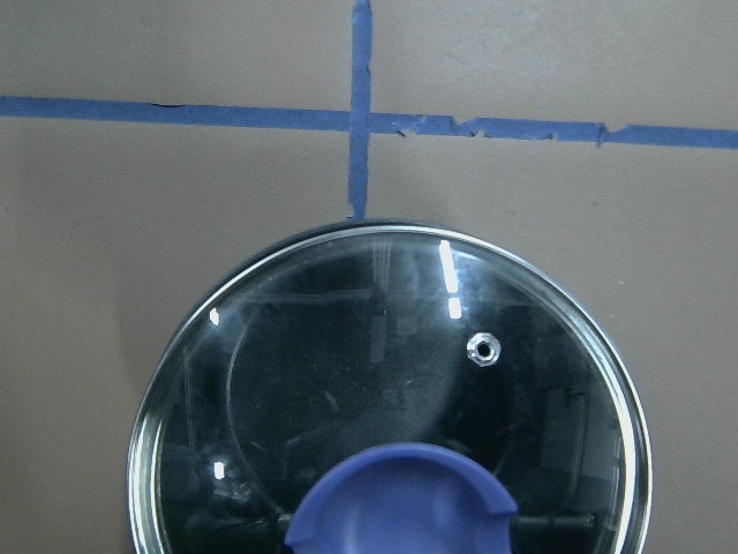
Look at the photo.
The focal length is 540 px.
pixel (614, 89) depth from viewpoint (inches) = 10.9
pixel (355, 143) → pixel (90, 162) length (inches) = 5.3
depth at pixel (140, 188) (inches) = 10.7
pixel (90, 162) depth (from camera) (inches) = 10.6
